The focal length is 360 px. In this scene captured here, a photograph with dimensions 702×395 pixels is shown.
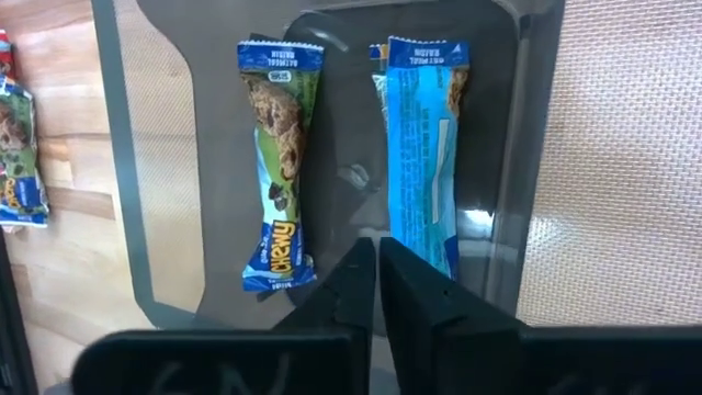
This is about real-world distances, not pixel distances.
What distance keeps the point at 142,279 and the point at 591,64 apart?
1.099 feet

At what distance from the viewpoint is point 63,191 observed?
32.2 cm

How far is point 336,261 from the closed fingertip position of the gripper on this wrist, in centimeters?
10.2

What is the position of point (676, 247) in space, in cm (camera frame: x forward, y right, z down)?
(14.1, 13.0, 2.1)

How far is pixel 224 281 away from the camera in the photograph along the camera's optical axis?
25.6 centimetres

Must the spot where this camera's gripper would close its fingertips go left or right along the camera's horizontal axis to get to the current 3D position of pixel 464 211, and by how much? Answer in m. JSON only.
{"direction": "right", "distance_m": 0.045}

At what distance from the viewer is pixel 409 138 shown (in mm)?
149

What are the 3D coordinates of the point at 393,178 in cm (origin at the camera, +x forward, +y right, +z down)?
(15.4, 1.9, -0.7)

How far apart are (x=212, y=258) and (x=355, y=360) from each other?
9.59 inches

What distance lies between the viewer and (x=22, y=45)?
11.94 inches

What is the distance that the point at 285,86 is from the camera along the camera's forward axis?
17.5 centimetres

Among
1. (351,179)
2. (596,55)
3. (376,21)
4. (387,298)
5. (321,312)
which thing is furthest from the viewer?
(351,179)

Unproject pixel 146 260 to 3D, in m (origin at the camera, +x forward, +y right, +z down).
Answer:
(0.290, -0.166, 0.054)

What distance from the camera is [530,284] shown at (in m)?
0.168

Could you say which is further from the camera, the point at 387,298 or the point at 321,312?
the point at 387,298

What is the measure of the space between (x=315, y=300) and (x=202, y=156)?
20.1cm

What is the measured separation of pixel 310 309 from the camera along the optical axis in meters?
0.064

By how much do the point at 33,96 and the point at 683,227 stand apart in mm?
455

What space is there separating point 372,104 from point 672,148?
124mm

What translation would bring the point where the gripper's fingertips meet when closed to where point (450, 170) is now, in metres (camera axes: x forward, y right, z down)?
(0.045, 0.033, -0.029)

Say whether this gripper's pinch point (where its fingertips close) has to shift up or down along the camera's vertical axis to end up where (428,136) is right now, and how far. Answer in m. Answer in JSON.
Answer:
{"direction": "up", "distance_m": 0.042}

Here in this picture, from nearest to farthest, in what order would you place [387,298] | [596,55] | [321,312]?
[321,312]
[387,298]
[596,55]

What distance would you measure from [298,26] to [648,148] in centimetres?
16.6

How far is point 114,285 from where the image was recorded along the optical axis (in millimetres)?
317

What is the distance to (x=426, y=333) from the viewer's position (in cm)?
6.6

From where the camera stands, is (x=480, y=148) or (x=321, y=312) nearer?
(x=321, y=312)

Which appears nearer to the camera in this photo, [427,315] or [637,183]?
[427,315]
